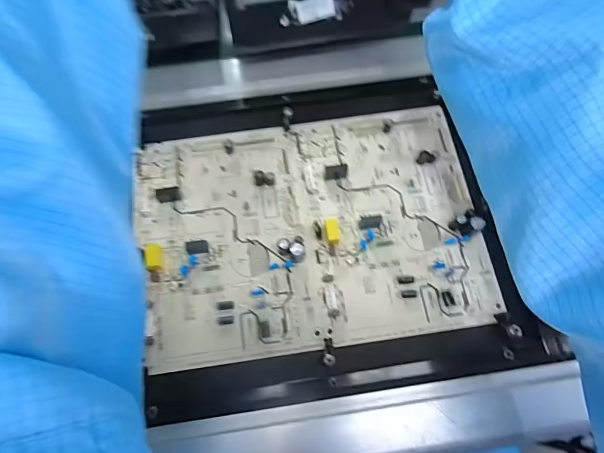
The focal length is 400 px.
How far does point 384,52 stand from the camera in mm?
385

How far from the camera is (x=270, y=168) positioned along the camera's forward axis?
0.365 meters

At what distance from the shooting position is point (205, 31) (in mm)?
348

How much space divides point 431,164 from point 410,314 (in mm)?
136

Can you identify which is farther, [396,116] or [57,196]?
[396,116]

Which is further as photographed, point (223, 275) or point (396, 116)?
point (396, 116)

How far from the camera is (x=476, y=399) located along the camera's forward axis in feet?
0.971

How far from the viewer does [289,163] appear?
0.368 metres

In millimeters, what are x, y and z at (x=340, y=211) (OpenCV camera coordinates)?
(34, -13, 353)

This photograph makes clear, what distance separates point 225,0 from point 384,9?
0.141 m

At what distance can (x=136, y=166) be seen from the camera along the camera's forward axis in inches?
14.33

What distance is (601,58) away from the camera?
185mm

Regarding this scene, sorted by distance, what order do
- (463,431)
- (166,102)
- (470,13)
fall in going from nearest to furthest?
(470,13) < (463,431) < (166,102)

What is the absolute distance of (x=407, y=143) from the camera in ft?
1.235

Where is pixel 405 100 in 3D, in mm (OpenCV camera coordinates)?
(99, -120, 388)

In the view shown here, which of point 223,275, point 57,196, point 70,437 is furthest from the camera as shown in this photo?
point 223,275

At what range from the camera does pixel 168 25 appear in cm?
33.8

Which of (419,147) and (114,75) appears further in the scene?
(419,147)

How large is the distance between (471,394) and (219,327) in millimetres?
196

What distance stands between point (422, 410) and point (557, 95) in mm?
221

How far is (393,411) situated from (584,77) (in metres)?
0.237

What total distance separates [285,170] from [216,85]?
11.1 cm

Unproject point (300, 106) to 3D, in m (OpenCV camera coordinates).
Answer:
(-0.002, -0.122, 0.411)
